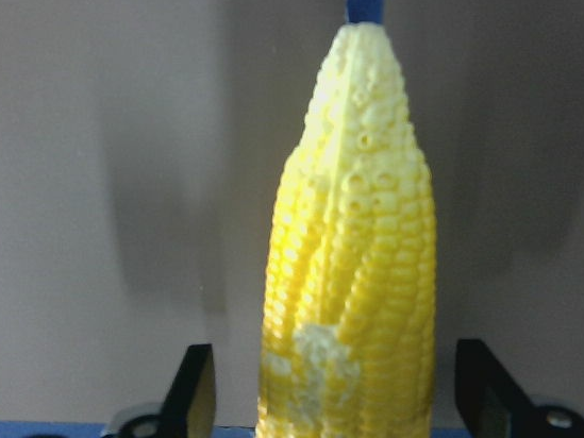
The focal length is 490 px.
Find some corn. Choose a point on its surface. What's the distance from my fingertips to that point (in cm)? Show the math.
Where the fingertips would meet: pixel (332, 361), depth ~ 16.0 cm
Corn: pixel (347, 348), depth ~ 11.6 cm
Ahead = object depth - fingertip depth = 11.6 - 16.0 = -4.4 cm
Right of the fingertips ~ 0.0 cm
Down from the fingertips ~ -1.9 cm
Total distance = sqrt(ahead**2 + right**2 + down**2) = sqrt((-4.4)**2 + 0.0**2 + (-1.9)**2) = 4.8 cm
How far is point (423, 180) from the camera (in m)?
0.117
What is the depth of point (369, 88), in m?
0.112
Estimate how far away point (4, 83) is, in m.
0.143
